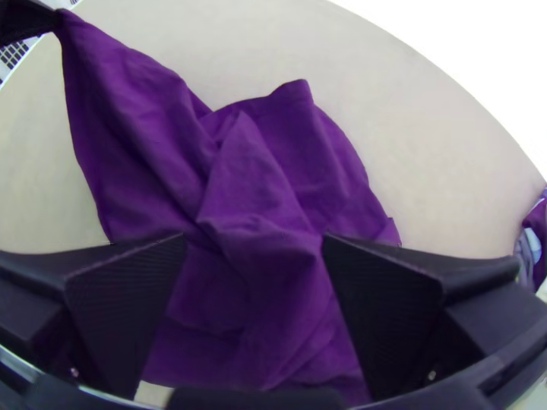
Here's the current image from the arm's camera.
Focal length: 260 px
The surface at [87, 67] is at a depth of 141 millimetres.
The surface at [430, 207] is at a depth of 244 millimetres.
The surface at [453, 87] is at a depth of 275 millimetres.
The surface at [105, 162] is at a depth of 170 millimetres.
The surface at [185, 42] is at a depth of 273 millimetres.
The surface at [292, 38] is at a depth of 277 millimetres.
